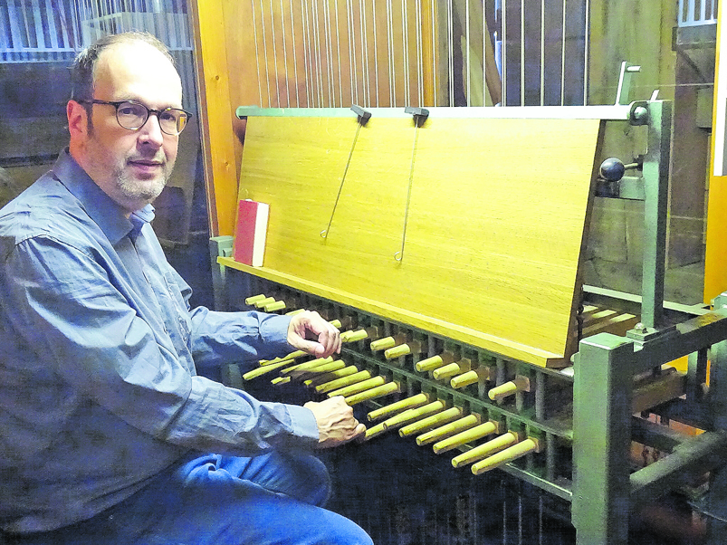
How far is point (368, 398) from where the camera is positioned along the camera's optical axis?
1370 mm

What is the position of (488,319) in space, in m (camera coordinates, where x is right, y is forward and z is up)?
(0.21, 1.20, -0.08)

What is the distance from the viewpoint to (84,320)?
0.84m

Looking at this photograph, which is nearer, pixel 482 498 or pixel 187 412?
pixel 187 412

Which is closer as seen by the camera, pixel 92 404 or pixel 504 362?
pixel 92 404

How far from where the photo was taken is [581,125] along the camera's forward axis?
1.07 meters

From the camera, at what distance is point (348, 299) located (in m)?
1.41

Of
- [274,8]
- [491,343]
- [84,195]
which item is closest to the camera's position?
[84,195]

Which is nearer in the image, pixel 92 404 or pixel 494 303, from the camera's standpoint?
pixel 92 404

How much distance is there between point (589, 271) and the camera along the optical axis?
5.76ft

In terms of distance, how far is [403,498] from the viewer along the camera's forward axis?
1.26 m

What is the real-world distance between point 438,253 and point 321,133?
0.44 m

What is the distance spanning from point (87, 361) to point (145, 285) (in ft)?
0.48

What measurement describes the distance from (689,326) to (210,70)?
877 millimetres

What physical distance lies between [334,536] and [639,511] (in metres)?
0.50

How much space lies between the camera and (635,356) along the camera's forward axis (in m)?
1.04

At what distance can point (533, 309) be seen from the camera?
44.4 inches

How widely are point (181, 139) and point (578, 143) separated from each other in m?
0.58

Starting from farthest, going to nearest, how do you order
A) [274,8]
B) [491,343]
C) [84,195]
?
[274,8] → [491,343] → [84,195]

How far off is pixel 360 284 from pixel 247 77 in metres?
0.45

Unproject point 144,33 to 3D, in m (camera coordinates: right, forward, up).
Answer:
(-0.27, 0.91, 0.30)

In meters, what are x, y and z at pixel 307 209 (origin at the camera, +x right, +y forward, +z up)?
(-0.12, 1.53, 0.13)

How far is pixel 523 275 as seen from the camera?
1144mm
